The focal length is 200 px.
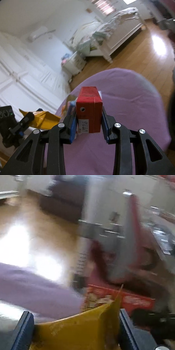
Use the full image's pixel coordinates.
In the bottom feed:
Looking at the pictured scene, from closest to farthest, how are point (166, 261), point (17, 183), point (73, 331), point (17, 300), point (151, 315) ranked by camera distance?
point (73, 331) < point (151, 315) < point (17, 300) < point (166, 261) < point (17, 183)

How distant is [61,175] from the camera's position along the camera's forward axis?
283.6 cm

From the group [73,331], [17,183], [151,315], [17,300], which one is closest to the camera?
[73,331]

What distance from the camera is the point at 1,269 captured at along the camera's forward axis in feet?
1.268

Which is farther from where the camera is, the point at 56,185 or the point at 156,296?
the point at 56,185

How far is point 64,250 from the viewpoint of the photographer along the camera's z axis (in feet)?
6.782

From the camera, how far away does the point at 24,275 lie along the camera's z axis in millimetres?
405

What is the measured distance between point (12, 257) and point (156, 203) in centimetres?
190.1

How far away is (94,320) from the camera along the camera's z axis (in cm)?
10.1

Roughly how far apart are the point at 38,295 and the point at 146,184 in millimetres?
2367

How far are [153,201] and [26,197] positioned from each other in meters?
2.241

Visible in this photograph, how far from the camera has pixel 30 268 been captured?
154.5cm

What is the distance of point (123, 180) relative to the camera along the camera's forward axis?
101.75 inches

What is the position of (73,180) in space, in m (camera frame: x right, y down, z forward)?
(-0.205, -1.260, 2.802)

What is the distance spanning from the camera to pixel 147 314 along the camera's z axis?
212mm

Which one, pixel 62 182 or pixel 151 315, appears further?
pixel 62 182

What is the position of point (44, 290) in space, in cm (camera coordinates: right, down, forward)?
(-8.8, 5.7, 39.2)

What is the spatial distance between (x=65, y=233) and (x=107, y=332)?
2.473 metres

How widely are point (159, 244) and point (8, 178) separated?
2179 mm

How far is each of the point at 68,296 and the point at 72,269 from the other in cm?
140.0

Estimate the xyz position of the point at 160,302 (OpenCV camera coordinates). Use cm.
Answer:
(31.7, 17.0, 78.8)

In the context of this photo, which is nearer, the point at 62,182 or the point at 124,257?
the point at 124,257

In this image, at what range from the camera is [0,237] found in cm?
174.4
